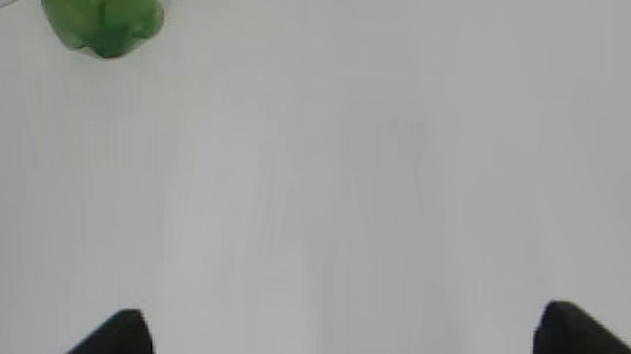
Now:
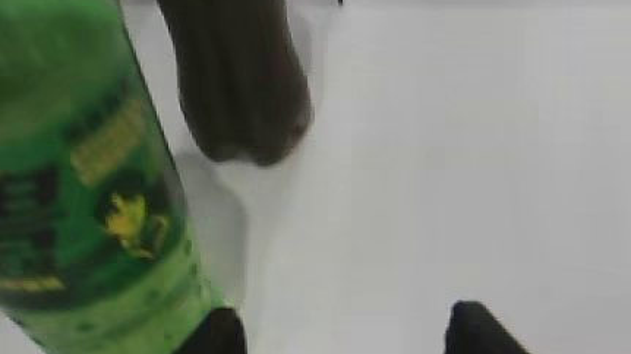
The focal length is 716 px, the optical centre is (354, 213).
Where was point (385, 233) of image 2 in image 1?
out of view
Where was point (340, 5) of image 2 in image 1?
out of view
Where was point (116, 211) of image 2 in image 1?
out of view
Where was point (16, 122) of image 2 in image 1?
out of view
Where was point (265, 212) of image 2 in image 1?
out of view
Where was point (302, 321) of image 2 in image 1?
out of view
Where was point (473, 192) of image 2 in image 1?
out of view
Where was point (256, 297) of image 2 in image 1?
out of view
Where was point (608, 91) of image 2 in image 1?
out of view
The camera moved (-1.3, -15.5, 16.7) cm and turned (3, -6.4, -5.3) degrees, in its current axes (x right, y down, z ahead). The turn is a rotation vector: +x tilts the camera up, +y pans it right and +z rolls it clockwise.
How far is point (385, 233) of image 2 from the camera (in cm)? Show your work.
Same point in image 1: out of view, so can't triangulate
Estimated depth: about 30.6 cm
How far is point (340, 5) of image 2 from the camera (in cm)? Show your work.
Same point in image 1: out of view, so can't triangulate
Estimated depth: about 41.9 cm
